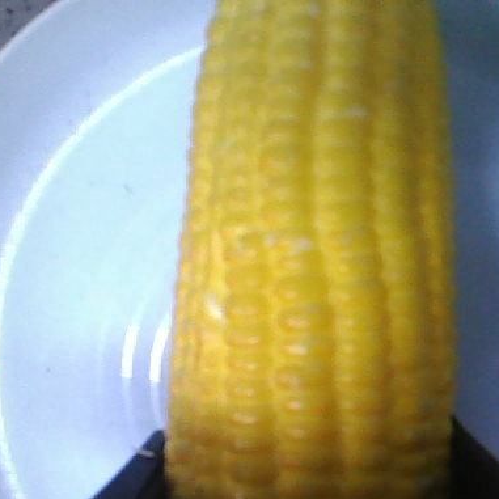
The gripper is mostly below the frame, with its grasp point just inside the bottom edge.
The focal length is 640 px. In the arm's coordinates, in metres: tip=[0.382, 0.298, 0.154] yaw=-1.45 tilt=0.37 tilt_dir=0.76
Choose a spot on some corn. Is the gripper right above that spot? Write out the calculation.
Corn: at (309, 402)
Where the gripper would land: (312, 476)
Gap right in the picture ≈ 0.007 m
Gap up in the picture ≈ 0.019 m
Picture right, in the arm's axes = (cos(yaw), sin(yaw)) = (cos(-1.45), sin(-1.45)) = (0.121, -0.993)
Picture up, in the arm's axes = (-sin(yaw), cos(yaw)) = (0.993, 0.121)
Move = gap right × picture right + gap up × picture up = 0.007 × (0.121, -0.993) + 0.019 × (0.993, 0.121) = (0.020, -0.005) m
New position = tip + move = (0.382, 0.298) + (0.020, -0.005) = (0.402, 0.293) m
Length of the move = √(0.020² + (-0.005)²) = 0.021 m
Lined up (within 0.02 m)? 0.021 ≥ 0.02, so no
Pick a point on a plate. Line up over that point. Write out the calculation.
Plate: at (30, 267)
Where the gripper would land: (312, 476)
Gap right in the picture ≈ -0.068 m
Gap up in the picture ≈ 0.038 m
Picture right, in the arm's axes = (cos(yaw), sin(yaw)) = (cos(-1.45), sin(-1.45)) = (0.121, -0.993)
Picture up, in the arm's axes = (-sin(yaw), cos(yaw)) = (0.993, 0.121)
Move = gap right × picture right + gap up × picture up = -0.068 × (0.121, -0.993) + 0.038 × (0.993, 0.121) = (0.030, 0.072) m
New position = tip + move = (0.382, 0.298) + (0.030, 0.072) = (0.412, 0.370) m
Length of the move = √(0.030² + 0.072²) = 0.078 m
Already lined up (within 0.02 m)? 0.078 ≥ 0.02, so no
